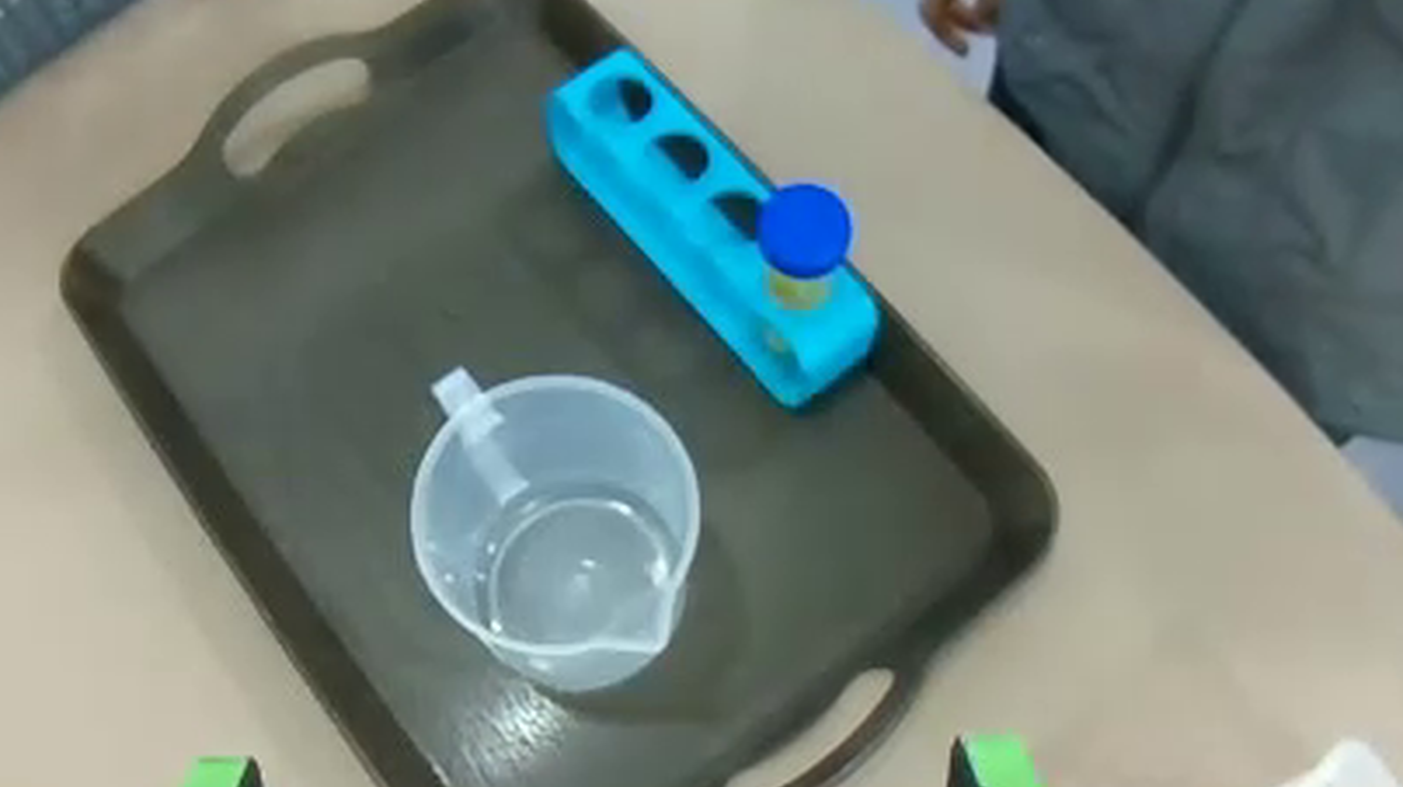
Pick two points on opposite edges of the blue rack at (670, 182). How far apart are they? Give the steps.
Physical size ~ 17.4 cm
Opposite edges: (577, 75), (847, 372)
Apparent size = sqrt((847 - 577)**2 + (372 - 75)**2) = 401 px
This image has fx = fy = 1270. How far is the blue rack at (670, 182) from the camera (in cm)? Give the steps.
Depth = focal length * physical size / apparent size = 1270 * 17.4 / 401 = 55.1 cm
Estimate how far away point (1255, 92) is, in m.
0.512
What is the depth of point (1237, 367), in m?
0.534
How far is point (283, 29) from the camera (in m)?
0.641
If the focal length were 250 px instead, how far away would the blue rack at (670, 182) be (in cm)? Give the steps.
Depth = focal length * physical size / apparent size = 250 * 17.4 / 401 = 10.8 cm
